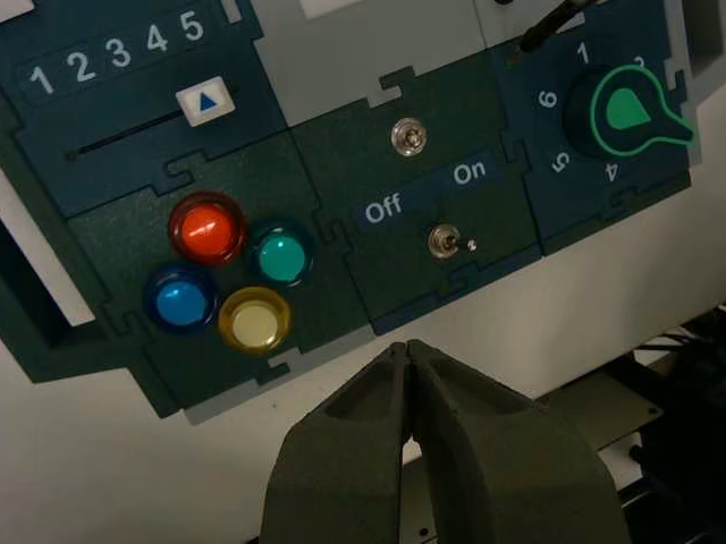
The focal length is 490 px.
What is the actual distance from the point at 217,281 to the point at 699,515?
41.6 cm

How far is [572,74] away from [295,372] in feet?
0.661

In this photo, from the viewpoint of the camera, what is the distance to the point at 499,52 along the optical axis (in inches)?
9.01

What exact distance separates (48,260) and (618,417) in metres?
0.570

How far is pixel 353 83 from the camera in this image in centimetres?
21.7

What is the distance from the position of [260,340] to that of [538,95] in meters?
0.178

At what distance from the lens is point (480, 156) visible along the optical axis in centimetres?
23.9

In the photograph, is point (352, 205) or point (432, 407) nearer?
point (432, 407)

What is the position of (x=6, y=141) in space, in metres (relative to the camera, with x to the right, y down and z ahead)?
(-0.137, -0.051, 0.192)

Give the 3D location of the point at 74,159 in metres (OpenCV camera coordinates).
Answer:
(-0.115, -0.045, 0.199)

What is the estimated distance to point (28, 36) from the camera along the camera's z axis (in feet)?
0.609

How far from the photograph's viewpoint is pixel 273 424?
344 mm

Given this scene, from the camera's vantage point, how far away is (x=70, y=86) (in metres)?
0.192

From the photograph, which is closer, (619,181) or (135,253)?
(135,253)

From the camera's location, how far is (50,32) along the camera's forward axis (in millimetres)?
187

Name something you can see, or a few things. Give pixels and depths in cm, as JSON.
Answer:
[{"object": "silver toggles", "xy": [408, 137], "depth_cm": 22.9}]

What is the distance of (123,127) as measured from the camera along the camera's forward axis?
0.657 feet

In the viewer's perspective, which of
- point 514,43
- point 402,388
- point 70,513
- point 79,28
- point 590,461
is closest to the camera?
point 590,461
